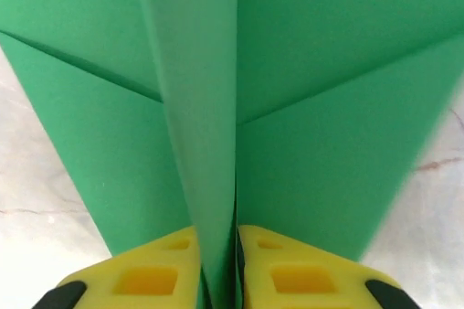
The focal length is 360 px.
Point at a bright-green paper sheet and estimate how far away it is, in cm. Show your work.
Pixel: (245, 55)
Opposite edges: (33, 105), (444, 105)
Span in the image = 444 - 33 = 411 px
True span: about 9.6 cm
Depth = focal length * true span / span in the image = 360 * 9.6 / 411 = 8.4 cm
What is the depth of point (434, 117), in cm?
8.0
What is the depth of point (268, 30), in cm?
7.9
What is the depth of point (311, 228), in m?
0.09
